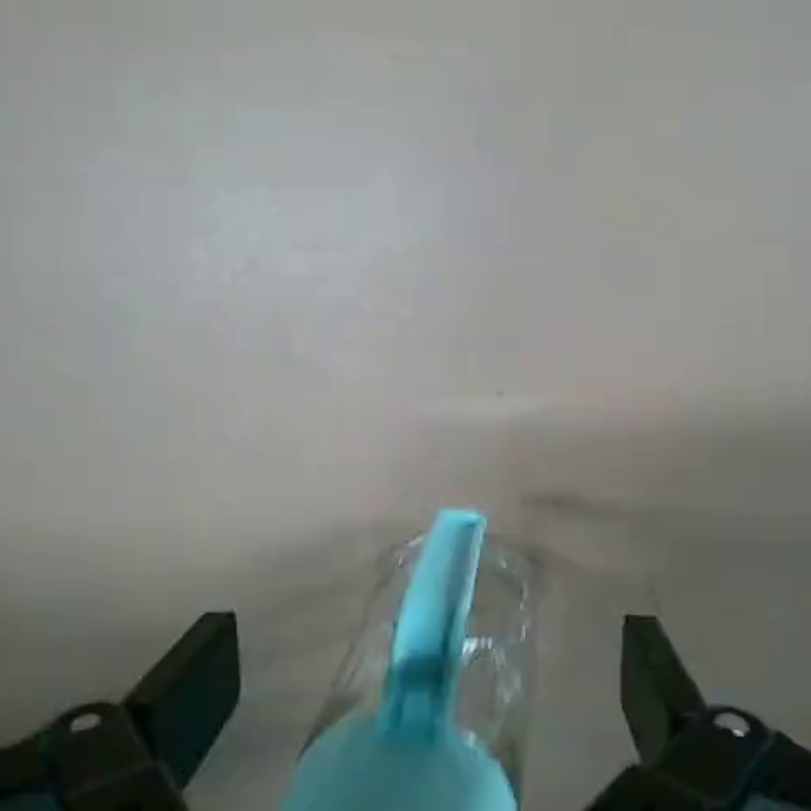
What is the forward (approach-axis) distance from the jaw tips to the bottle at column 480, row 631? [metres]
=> 0.174 metres forward.
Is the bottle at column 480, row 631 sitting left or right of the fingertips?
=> Going by the photo, right.
